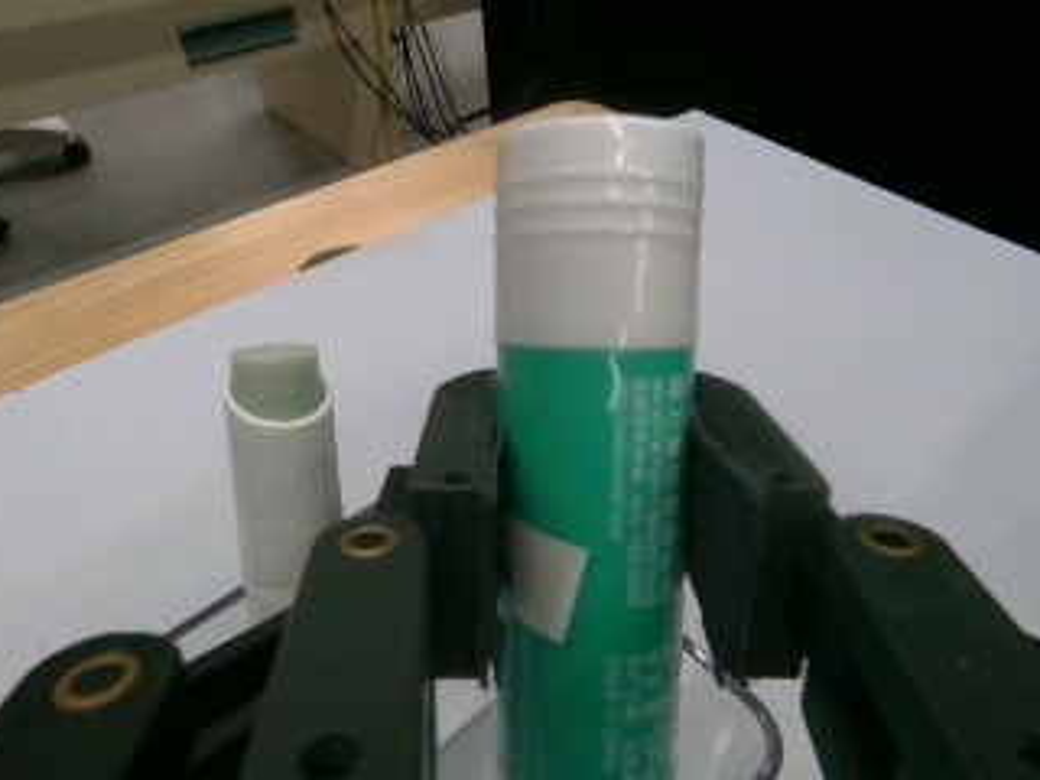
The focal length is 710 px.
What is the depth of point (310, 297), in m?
0.307
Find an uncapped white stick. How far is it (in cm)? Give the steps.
Location: (281, 463)
Edge pixels: (234, 486), (338, 477)
Span in the image = sqrt((338 - 234)^2 + (486 - 477)^2) = 104 px
Real span: about 1.2 cm
Distance from the camera = focal length * real span / span in the image = 710 * 1.2 / 104 = 8.2 cm
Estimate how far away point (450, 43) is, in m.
2.022
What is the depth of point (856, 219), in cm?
36.3
